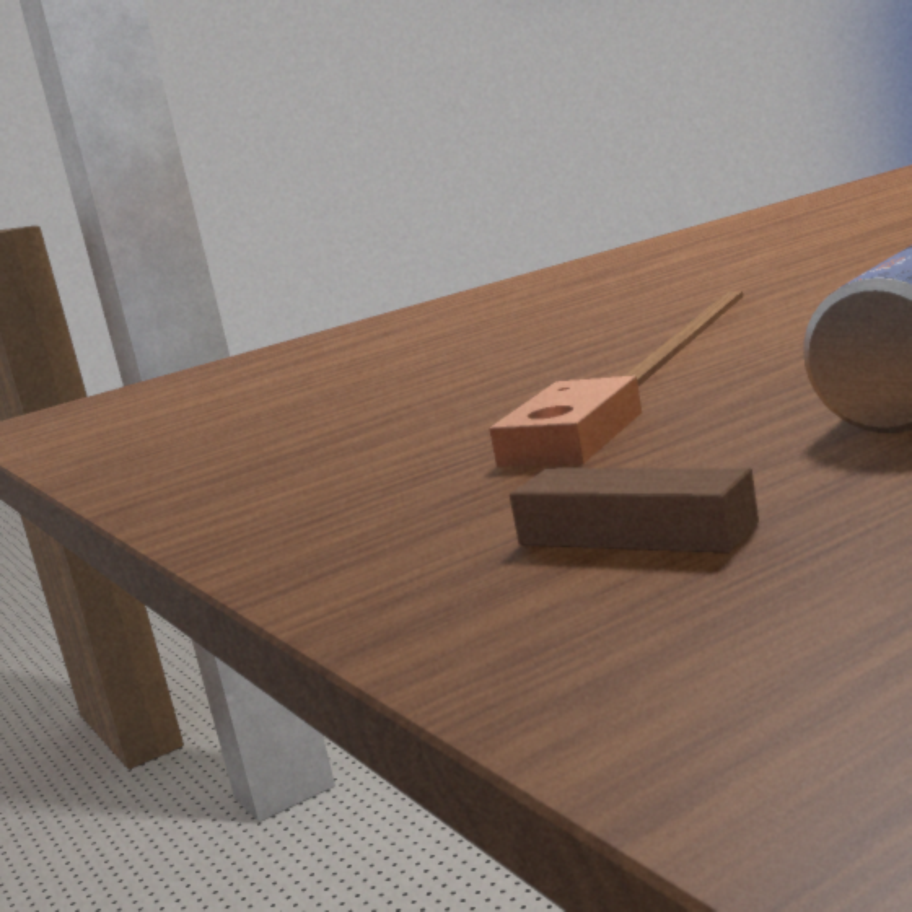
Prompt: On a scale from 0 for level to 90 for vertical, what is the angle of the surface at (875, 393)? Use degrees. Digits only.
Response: 90

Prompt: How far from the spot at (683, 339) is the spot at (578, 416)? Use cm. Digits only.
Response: 21.5

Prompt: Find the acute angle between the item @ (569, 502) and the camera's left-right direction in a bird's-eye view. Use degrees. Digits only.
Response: 33

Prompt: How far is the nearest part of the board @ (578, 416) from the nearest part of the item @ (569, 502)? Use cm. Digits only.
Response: 7.2

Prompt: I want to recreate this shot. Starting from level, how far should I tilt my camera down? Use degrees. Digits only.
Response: 15

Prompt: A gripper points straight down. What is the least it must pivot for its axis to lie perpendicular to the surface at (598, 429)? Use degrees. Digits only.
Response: 90

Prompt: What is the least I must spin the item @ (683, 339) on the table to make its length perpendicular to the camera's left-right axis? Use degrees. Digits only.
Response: 29

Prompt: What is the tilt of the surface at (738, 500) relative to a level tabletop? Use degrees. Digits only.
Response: 90

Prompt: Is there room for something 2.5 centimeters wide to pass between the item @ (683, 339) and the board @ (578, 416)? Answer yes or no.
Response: No

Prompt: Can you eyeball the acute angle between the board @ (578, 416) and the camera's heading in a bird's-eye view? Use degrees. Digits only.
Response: 31

